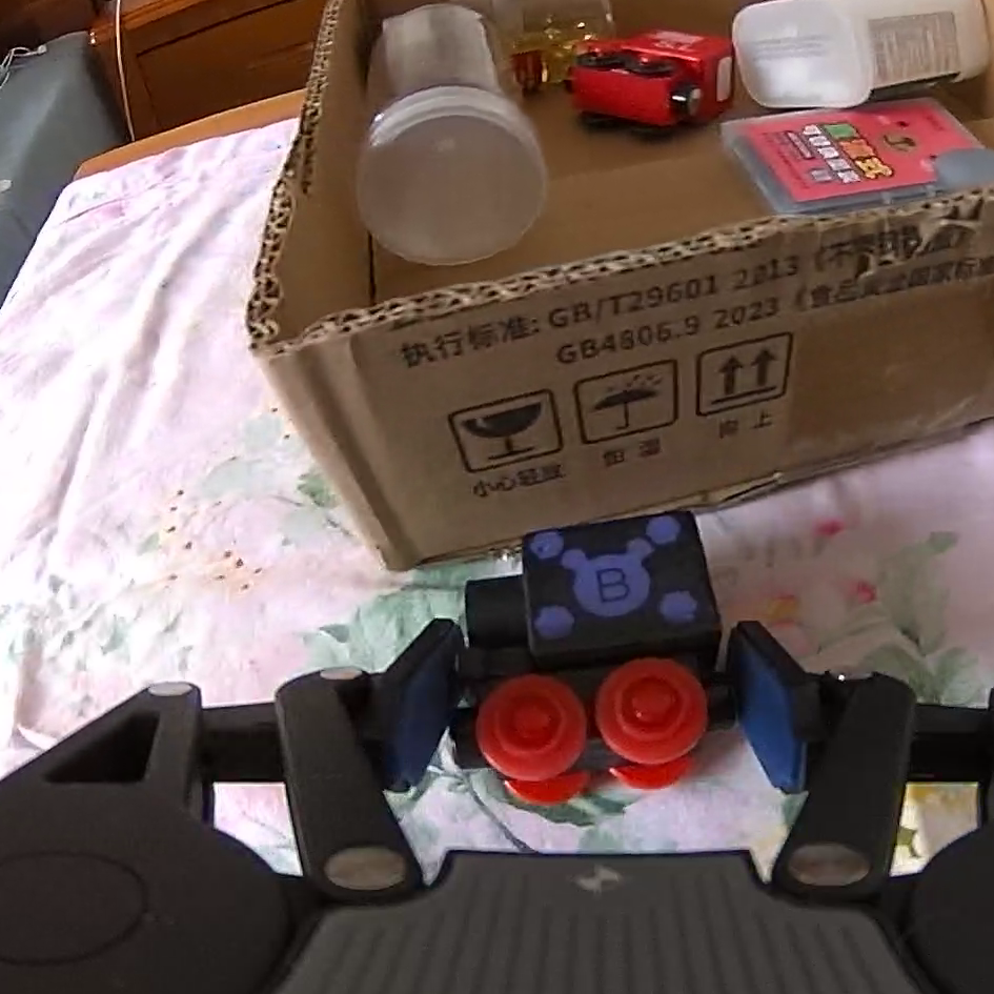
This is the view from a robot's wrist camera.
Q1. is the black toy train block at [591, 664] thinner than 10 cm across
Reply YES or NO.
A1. YES

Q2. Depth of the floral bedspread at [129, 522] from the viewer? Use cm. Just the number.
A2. 19.8

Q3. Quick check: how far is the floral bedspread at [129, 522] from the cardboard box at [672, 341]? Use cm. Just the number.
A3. 16.5

